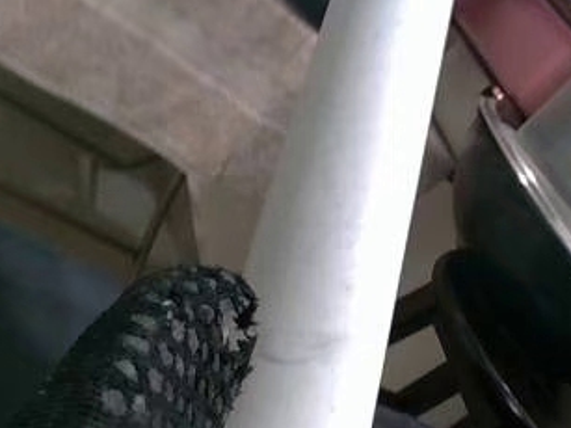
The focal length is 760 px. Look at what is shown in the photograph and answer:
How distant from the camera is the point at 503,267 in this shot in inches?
25.27

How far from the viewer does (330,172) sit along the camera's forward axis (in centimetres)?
14.3

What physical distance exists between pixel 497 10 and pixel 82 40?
0.464 meters

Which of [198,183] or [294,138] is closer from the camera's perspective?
[294,138]

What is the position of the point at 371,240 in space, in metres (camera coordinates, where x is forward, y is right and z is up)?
(0.138, 0.016, -0.005)

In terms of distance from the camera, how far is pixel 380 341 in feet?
0.437

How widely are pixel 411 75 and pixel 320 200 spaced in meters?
0.043

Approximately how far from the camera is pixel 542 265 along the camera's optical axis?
60.2 centimetres

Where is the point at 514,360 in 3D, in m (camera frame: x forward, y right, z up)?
(0.646, 0.205, -0.130)

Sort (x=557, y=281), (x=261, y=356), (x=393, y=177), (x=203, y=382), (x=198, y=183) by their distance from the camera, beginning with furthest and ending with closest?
(x=198, y=183)
(x=557, y=281)
(x=393, y=177)
(x=261, y=356)
(x=203, y=382)

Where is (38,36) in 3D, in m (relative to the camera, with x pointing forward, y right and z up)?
(0.701, -0.207, 0.151)

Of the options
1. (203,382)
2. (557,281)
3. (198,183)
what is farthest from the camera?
(198,183)

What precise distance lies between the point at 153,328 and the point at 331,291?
0.051 meters

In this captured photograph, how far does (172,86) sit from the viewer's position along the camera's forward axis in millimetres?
751

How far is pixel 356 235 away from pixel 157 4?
605 mm

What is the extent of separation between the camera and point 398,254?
146 mm

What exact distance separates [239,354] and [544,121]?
0.703 metres

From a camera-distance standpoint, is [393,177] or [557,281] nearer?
[393,177]

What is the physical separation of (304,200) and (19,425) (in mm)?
79

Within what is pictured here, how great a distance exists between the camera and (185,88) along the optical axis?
75.5cm

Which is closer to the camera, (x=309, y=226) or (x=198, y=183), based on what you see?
(x=309, y=226)

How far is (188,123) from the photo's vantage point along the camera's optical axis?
77.9 cm

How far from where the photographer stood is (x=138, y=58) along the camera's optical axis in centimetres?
72.7
